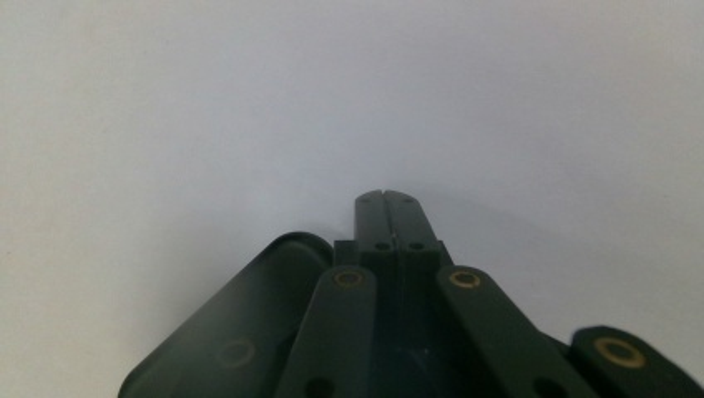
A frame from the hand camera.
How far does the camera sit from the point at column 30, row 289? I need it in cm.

Around 13.1 centimetres.

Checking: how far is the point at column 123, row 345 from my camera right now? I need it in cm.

12.0 centimetres from the camera.

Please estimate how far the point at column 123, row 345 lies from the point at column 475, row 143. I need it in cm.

approx 13.5 centimetres

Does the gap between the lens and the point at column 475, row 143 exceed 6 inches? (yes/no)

No

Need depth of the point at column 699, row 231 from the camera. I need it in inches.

Roughly 4.0 inches from the viewpoint.

